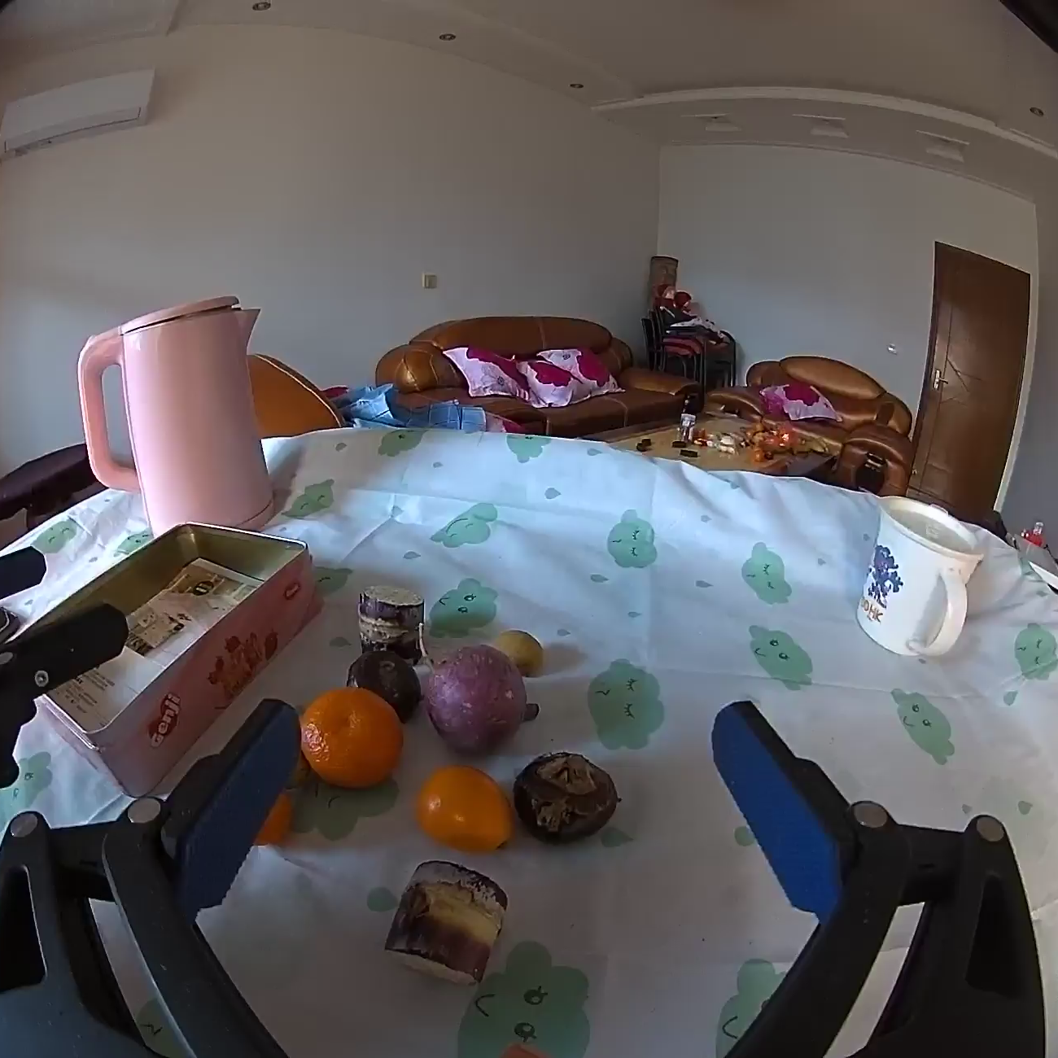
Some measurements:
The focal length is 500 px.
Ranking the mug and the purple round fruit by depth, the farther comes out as the mug.
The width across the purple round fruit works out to 1.8 in.
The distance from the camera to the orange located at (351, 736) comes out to 7.8 in.
